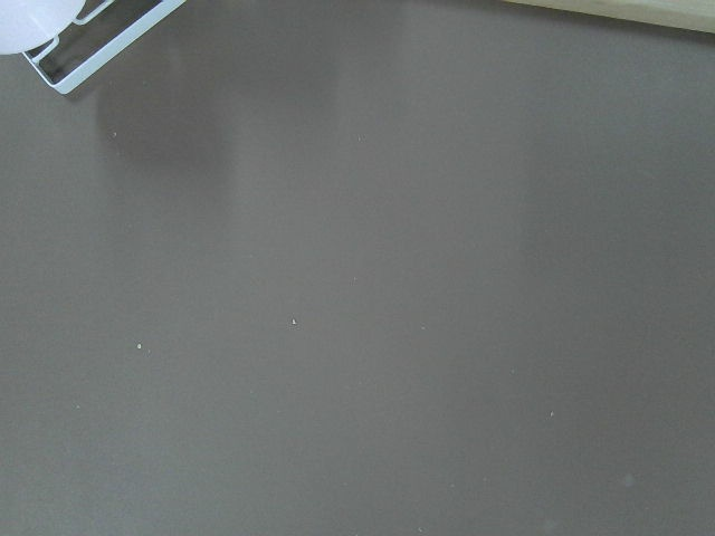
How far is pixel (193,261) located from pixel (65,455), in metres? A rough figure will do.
Roughly 0.16 metres.
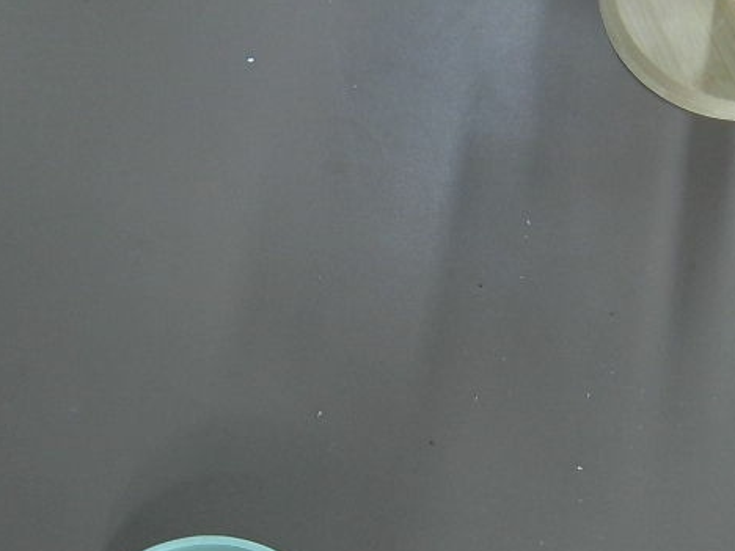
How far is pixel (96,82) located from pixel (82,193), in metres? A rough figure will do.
Roughly 0.07 metres.
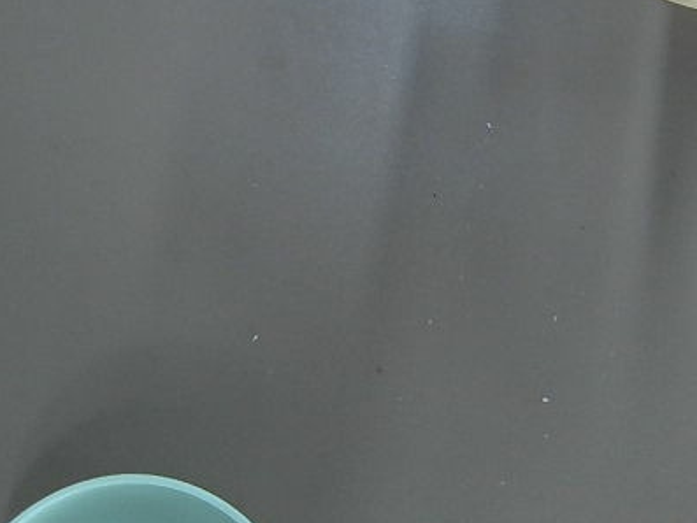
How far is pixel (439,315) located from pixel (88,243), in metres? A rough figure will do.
Roughly 0.17 metres.
